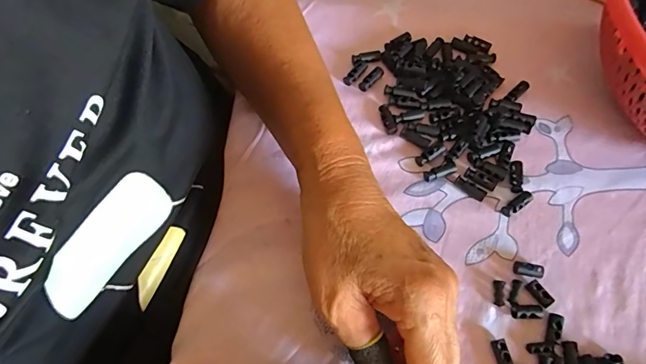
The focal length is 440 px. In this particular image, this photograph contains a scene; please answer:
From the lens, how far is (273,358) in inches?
10.76

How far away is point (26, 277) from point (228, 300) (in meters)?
0.13

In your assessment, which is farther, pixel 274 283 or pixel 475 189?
pixel 475 189

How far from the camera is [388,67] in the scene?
37.5cm

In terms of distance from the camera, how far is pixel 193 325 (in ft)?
0.92

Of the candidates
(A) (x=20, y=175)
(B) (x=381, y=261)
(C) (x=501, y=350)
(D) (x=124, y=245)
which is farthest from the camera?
(C) (x=501, y=350)

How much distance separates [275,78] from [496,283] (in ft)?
0.66

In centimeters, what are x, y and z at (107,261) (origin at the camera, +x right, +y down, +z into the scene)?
(-11.5, 4.2, 23.4)

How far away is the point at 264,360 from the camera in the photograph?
27.2 cm

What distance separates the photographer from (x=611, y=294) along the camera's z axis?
299 millimetres

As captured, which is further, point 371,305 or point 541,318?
point 541,318

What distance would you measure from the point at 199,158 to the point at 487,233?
0.21 m

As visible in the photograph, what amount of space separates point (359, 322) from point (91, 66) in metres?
0.18

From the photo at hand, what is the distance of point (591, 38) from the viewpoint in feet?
1.29

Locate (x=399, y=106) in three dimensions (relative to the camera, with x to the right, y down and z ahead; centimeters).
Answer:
(6.2, -6.1, 35.6)

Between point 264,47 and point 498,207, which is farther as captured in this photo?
point 498,207

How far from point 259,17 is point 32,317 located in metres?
0.21

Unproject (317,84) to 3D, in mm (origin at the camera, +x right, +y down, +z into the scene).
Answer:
(-4, -61, 275)

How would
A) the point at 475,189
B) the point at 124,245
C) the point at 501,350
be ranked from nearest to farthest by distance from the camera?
the point at 124,245 → the point at 501,350 → the point at 475,189

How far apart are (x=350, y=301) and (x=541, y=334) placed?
0.478ft

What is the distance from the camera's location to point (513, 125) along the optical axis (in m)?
0.35

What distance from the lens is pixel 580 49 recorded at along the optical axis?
1.280ft

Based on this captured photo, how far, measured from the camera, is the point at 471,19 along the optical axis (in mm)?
396
